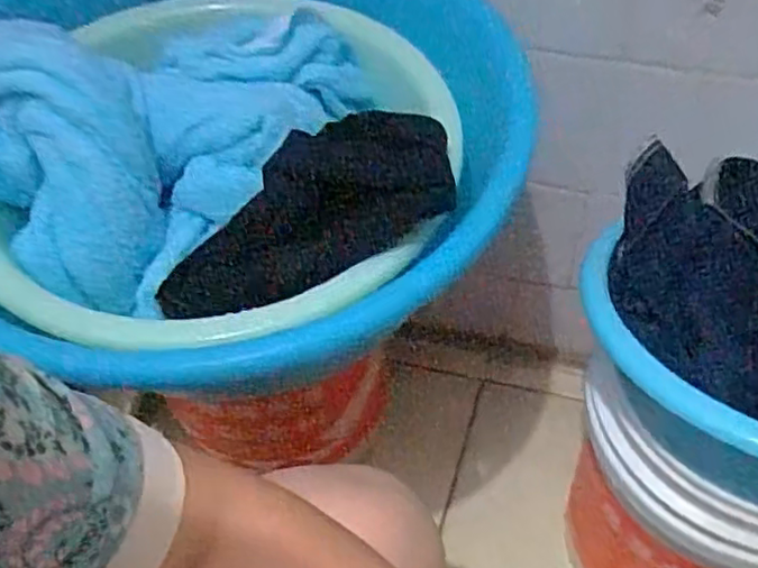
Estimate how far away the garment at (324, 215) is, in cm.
50.6
